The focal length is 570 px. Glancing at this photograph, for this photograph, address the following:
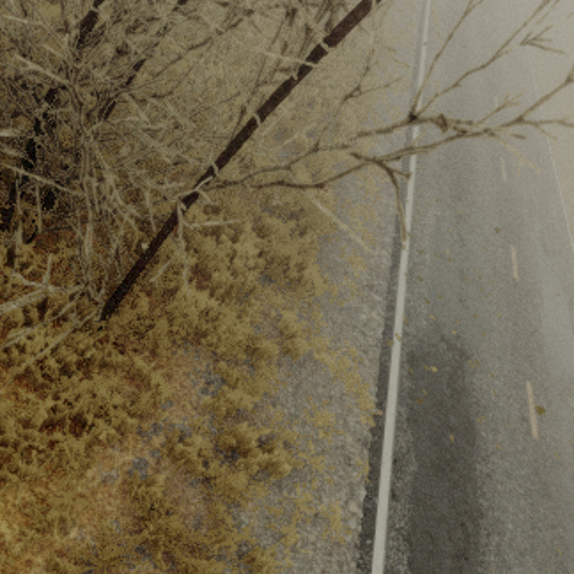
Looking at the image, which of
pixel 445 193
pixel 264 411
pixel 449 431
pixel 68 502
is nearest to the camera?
pixel 68 502

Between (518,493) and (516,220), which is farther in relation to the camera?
(516,220)

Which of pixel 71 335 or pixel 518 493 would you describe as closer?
pixel 71 335

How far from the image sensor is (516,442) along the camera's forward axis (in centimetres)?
1094

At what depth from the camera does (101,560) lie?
4913mm

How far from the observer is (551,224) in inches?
794

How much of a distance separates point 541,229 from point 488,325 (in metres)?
7.39

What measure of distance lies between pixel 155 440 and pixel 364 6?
4636 mm

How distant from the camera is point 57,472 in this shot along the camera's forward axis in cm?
548

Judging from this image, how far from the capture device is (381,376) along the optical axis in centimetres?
971

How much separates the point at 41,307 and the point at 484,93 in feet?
68.9

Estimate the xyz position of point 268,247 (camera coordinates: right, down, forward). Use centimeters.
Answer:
(-36, -59, 958)

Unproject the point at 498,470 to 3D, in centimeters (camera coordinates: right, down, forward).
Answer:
(363, 325, 1003)

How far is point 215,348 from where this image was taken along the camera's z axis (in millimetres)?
7731

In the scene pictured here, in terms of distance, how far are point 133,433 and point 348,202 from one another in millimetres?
7654

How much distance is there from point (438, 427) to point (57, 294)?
6.58 meters

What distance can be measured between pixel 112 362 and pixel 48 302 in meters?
1.01

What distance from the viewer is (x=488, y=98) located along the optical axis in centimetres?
2340

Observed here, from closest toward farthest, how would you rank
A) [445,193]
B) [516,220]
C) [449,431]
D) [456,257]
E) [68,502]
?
[68,502]
[449,431]
[456,257]
[445,193]
[516,220]

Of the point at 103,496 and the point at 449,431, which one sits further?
the point at 449,431

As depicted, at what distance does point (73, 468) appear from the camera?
5.50 meters

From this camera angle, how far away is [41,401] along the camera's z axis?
529cm

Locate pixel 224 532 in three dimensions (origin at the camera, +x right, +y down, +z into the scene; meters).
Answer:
(-0.67, 2.63, 5.69)
